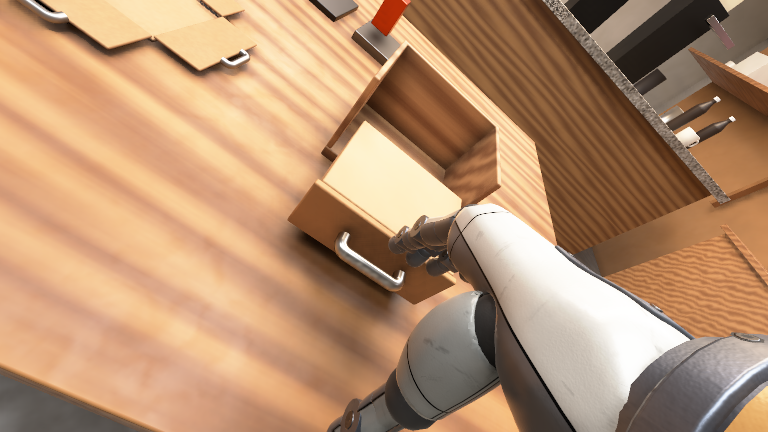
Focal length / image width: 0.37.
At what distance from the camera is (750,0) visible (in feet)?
10.95

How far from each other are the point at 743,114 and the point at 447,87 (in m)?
3.99

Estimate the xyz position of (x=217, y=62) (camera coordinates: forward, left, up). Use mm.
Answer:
(339, 184, 170)

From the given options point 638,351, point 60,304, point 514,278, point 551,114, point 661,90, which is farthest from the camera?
point 661,90

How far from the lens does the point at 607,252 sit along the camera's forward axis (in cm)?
303.7

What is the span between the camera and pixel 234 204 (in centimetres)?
27.4

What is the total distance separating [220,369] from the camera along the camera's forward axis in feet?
0.68

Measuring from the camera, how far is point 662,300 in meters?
1.94

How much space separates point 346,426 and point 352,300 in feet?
0.54

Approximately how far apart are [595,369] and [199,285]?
24.2 centimetres

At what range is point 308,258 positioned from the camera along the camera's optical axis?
0.952 feet

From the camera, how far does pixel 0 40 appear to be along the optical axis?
0.758 ft

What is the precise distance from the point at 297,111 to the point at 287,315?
0.843ft

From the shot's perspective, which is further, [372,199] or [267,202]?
[267,202]

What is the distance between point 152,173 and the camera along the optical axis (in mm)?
246

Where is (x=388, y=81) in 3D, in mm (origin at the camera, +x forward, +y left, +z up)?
(438, -6, 192)

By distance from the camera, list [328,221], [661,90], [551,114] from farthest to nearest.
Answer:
[661,90] → [551,114] → [328,221]

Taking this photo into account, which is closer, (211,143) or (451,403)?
(451,403)

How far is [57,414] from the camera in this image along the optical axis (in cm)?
63.1

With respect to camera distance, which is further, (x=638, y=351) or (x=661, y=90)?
(x=661, y=90)

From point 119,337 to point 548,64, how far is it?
210.7 centimetres

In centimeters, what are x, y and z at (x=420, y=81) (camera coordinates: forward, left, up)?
(42.7, -5.1, 18.7)

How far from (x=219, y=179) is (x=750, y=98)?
413.6 centimetres
